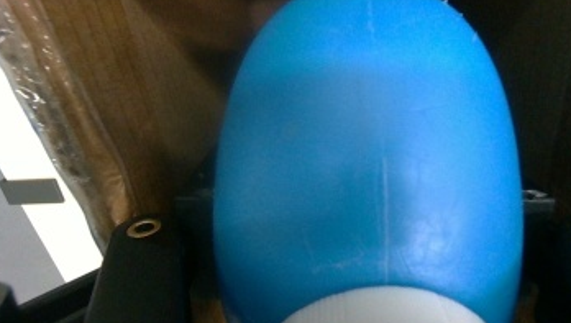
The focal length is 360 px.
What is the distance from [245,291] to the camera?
0.069m

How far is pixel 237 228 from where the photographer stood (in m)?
0.069

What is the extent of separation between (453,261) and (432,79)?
0.033 metres

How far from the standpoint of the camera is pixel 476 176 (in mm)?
64

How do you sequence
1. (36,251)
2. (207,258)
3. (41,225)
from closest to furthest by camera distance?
(207,258) → (41,225) → (36,251)

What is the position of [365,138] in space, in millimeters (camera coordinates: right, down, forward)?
(14, -4, 63)

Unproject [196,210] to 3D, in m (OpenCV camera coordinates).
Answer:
(-0.019, 0.011, 0.080)

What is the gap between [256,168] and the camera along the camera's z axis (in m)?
0.069

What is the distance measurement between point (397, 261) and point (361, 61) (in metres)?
0.037

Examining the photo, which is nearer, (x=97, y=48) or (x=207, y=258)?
(x=97, y=48)

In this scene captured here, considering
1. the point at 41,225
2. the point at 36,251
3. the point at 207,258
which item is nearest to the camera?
the point at 207,258

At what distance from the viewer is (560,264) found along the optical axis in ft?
0.212

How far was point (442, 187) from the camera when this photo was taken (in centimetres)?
6.2

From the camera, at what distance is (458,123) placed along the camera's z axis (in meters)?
0.064

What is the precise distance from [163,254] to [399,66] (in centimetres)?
5.6

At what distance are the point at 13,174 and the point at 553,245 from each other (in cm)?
32.7

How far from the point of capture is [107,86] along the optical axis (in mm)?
65

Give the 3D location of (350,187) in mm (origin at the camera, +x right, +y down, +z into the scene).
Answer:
(12, 5, 63)

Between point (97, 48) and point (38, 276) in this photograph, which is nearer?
point (97, 48)

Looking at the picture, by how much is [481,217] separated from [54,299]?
8.2 centimetres

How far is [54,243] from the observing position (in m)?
0.305

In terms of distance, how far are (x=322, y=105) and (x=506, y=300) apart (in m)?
0.051

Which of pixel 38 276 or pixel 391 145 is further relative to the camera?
pixel 38 276
